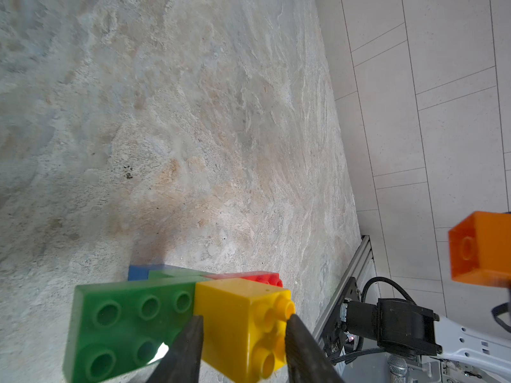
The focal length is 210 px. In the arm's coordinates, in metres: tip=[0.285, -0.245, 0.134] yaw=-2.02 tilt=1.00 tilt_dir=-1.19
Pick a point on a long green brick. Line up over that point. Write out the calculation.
Long green brick: at (126, 319)
Going straight down, the gripper lands at: (244, 322)
Error right in the picture ≈ -0.042 m
Error up in the picture ≈ 0.006 m
Picture right, in the arm's axes = (cos(yaw), sin(yaw)) = (cos(-2.02), sin(-2.02)) = (-0.434, -0.901)
Picture up, in the arm's axes = (-sin(yaw), cos(yaw)) = (0.901, -0.434)
Move = error right × picture right + error up × picture up = -0.042 × (-0.434, -0.901) + 0.006 × (0.901, -0.434) = (0.024, 0.035) m
Target = tip + move = (0.285, -0.245) + (0.024, 0.035) = (0.309, -0.210) m
Distance to move = √(0.024² + 0.035²) = 0.042 m
Already lined up (within 0.02 m)? 0.042 ≥ 0.02, so no
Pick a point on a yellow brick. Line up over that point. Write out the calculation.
Yellow brick: at (239, 311)
Going straight down, the gripper lands at: (244, 322)
Error right in the picture ≈ -0.011 m
Error up in the picture ≈ 0.007 m
Picture right, in the arm's axes = (cos(yaw), sin(yaw)) = (cos(-2.02), sin(-2.02)) = (-0.434, -0.901)
Picture up, in the arm's axes = (-sin(yaw), cos(yaw)) = (0.901, -0.434)
Move = error right × picture right + error up × picture up = -0.011 × (-0.434, -0.901) + 0.007 × (0.901, -0.434) = (0.011, 0.007) m
Target = tip + move = (0.285, -0.245) + (0.011, 0.007) = (0.296, -0.238) m
Distance to move = √(0.011² + 0.007²) = 0.013 m
Already lined up (within 0.02 m)? 0.013 < 0.02, so yes
